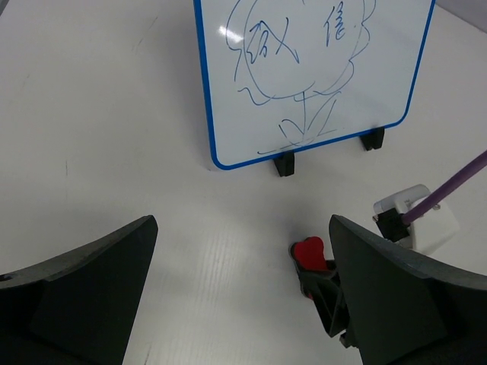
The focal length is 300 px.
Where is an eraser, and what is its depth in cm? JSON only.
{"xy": [308, 252], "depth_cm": 34.8}
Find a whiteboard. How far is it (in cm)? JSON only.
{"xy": [312, 68], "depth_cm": 32.5}
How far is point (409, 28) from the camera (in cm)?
35.7
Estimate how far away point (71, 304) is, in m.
0.078
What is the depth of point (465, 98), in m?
0.520
